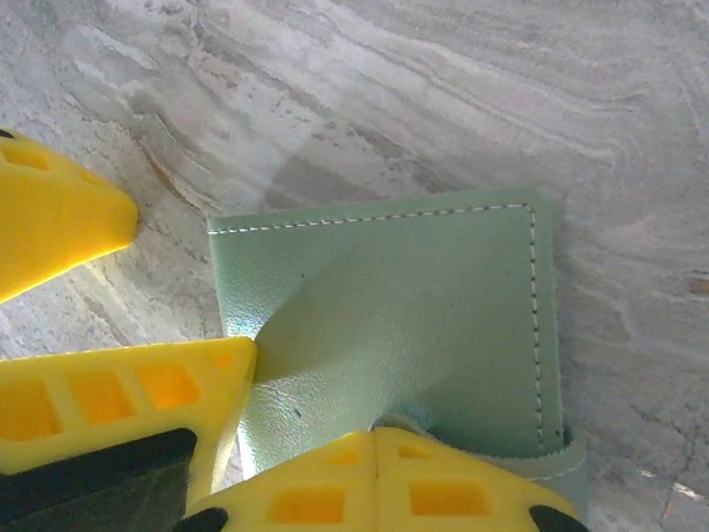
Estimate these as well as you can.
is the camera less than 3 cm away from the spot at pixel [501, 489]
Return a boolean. False
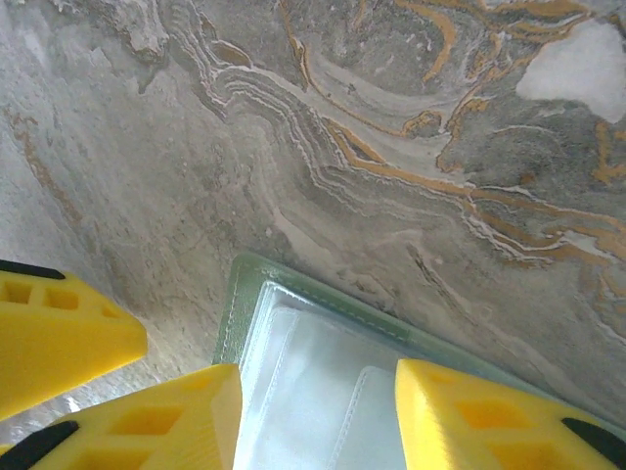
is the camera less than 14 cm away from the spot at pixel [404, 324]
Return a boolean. True
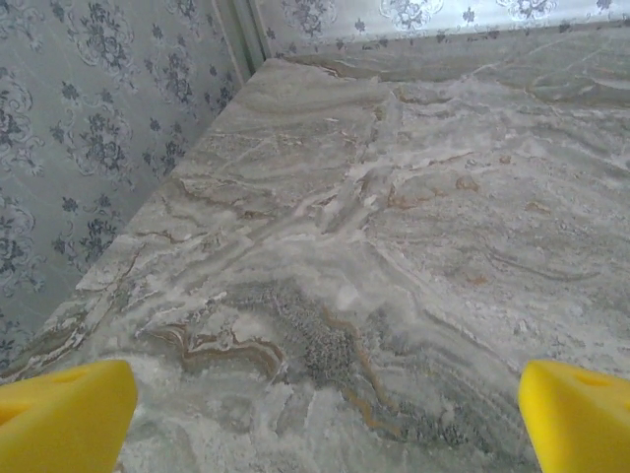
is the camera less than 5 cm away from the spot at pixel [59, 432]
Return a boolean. False
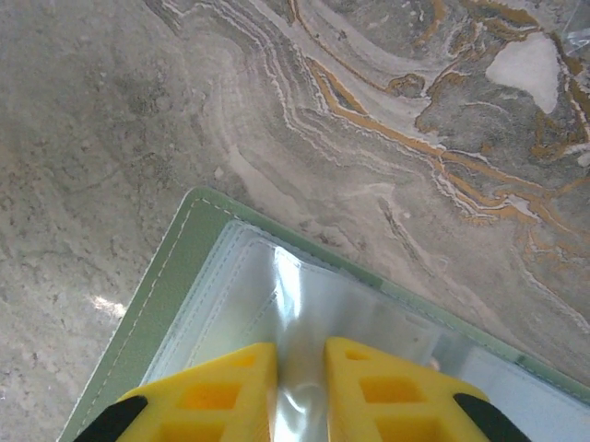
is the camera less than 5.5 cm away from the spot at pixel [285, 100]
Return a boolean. False
